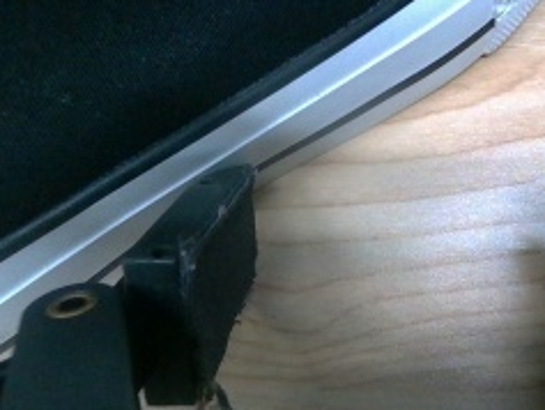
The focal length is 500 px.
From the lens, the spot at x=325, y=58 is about 0.10 m away.
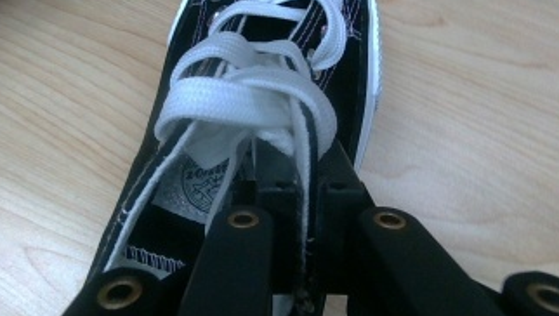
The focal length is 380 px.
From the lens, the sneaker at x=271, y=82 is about 0.09 m away.
